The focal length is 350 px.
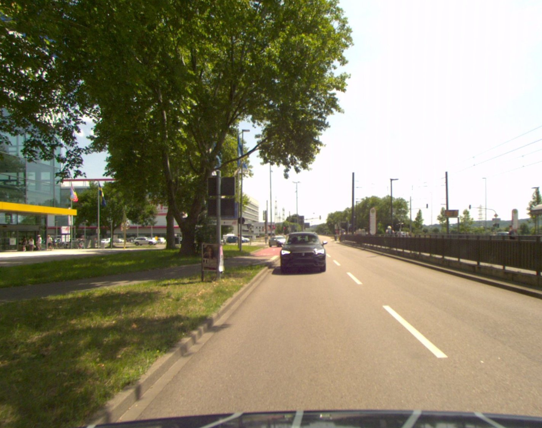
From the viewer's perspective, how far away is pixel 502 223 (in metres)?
58.3

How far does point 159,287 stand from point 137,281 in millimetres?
2708

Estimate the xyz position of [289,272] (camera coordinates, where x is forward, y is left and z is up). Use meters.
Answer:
(14.74, -0.87, -2.51)

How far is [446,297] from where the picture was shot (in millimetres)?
8043

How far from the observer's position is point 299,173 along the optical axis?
2222 centimetres

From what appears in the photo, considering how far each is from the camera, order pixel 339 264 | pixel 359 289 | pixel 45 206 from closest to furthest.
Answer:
pixel 359 289 → pixel 339 264 → pixel 45 206

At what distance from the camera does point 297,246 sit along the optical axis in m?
15.4

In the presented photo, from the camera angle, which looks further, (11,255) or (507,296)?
(11,255)

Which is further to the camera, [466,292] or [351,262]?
[351,262]

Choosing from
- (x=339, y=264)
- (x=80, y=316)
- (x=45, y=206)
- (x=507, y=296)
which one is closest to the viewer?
(x=80, y=316)

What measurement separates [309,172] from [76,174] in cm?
1296

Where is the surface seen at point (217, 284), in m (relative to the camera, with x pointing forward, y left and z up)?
(10.56, 1.54, -2.16)

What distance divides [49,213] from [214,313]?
44.4 metres

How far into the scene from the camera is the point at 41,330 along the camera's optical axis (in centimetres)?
582

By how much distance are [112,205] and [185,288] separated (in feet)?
171

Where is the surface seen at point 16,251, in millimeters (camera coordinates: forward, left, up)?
(39570, 26900, -4163)

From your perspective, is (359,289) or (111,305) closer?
(111,305)

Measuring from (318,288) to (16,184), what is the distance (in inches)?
2198

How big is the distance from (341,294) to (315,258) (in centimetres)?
454

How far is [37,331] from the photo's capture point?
227 inches

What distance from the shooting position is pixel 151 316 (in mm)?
6616

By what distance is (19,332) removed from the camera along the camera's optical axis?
5.72 metres

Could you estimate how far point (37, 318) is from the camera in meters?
6.63
